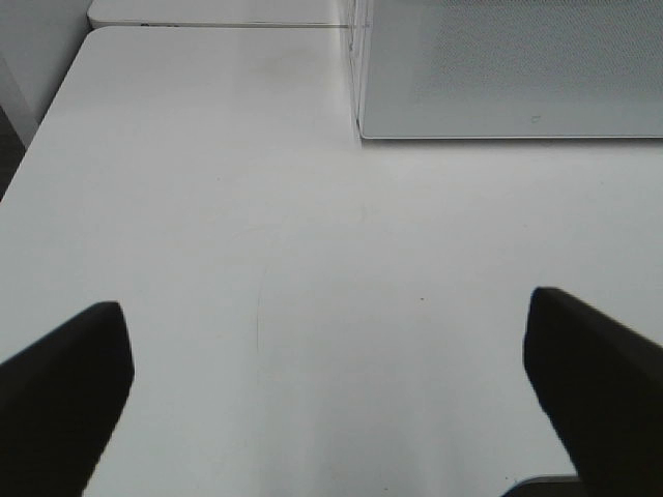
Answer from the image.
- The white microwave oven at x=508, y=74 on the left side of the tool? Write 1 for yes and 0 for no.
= 0
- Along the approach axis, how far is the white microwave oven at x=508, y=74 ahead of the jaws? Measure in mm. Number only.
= 400
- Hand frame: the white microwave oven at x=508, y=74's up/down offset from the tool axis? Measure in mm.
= up by 34
